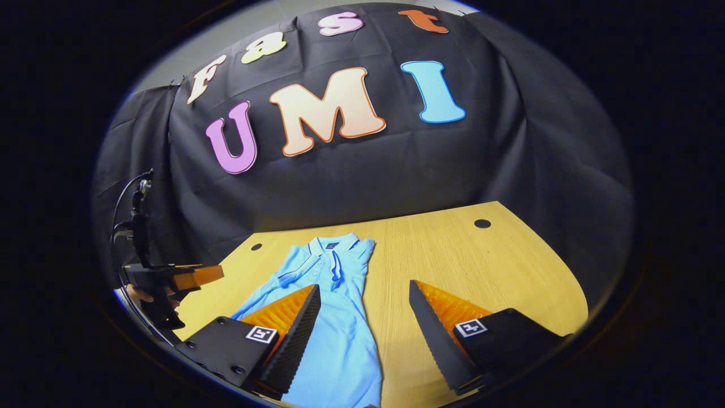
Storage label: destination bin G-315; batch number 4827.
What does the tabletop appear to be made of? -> Light-coloured wood
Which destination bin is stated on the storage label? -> The stated destination bin is G-315.
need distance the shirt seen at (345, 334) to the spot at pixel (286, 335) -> 269 millimeters
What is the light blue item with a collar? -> A short-sleeved shirt
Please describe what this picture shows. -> A fisheye view shows a gripper's two jaws over a light blue collared shirt lying on a wooden table, with a second gripper at the left and colourful letters reading "Fast UMI" on a black curtain behind.
